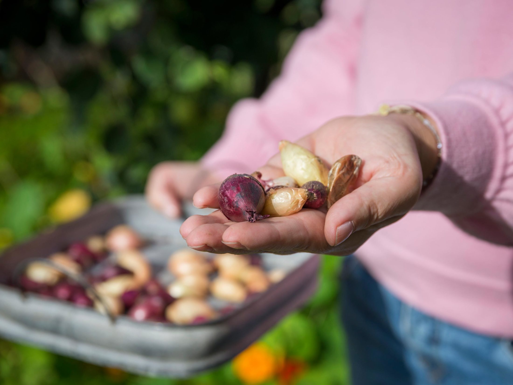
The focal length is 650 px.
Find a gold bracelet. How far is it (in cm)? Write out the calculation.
Location: (426, 122)
Edge pixels: (398, 105), (439, 168)
Apparent span = √((439 - 398)² + (168 - 105)²) = 75 px
Physical span ≈ 5.3 cm
Depth = focal length × physical span / apparent span = 650 × 5.3 / 75 = 45.9 cm
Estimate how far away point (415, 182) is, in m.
0.398
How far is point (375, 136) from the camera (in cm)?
42.6
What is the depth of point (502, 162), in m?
0.441
